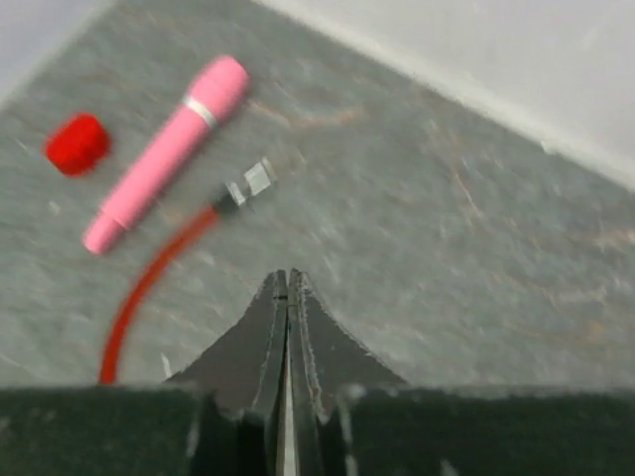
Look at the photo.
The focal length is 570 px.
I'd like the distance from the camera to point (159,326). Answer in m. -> It's roughly 0.509 meters from the lens.
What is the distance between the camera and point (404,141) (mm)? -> 566 millimeters from the camera.
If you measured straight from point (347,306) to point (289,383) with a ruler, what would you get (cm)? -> Best guess: 42.5 centimeters.
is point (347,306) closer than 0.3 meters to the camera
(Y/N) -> N
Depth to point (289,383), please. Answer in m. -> Looks like 0.082 meters.
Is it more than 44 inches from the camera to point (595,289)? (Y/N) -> N
